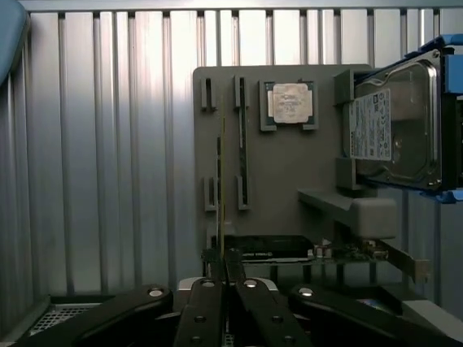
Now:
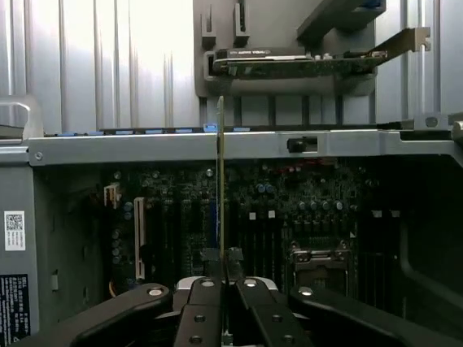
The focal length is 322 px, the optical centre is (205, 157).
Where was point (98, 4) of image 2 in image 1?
[101, 165]
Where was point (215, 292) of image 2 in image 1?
on the gripper
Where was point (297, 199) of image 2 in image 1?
out of view
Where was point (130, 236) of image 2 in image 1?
out of view
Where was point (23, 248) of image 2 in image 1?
out of view
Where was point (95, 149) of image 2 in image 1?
out of view
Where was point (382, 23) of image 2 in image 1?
hidden
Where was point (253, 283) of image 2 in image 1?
on the gripper
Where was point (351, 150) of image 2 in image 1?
out of view
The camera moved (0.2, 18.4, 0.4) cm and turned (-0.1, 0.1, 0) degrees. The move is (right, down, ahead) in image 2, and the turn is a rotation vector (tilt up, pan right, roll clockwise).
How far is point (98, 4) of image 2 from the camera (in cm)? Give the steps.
Same point in image 1: (101, 165)
Lens distortion: small
Without the rotation = (101, 165) rotated by (0.1, -0.1, 0) degrees = (100, 164)
Shift in y = 164 - 4 = 160 px
Pixels from centre = 164 - 157 = 7 px
Depth = (focal length * move down - pixels from centre * move ahead) / shift = (322 * 18.4 - 7 * 0.4) / 160 = (5924.8 - 2.8) / 160 = 5922 / 160 = 37.0 cm
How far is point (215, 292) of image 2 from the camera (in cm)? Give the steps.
Same point in image 1: it moves with the camera, so can't triangulate
Depth by eye ~ 10.2 cm
